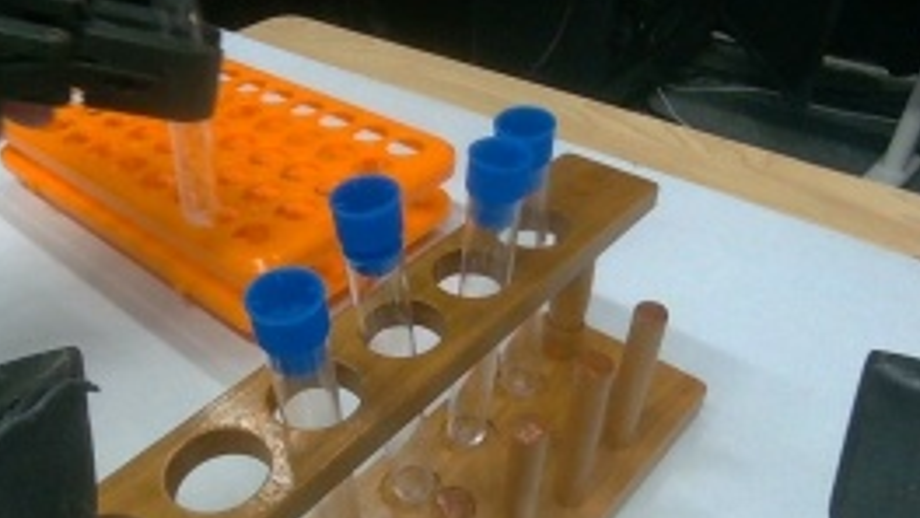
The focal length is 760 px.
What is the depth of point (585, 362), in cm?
20.2
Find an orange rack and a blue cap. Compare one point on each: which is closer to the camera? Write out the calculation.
Orange rack: pixel (299, 138), depth ≈ 36.4 cm
Blue cap: pixel (365, 197), depth ≈ 17.4 cm
Depths: 17.4 < 36.4
Answer: blue cap
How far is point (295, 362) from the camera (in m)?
0.15
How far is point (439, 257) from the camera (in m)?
0.22
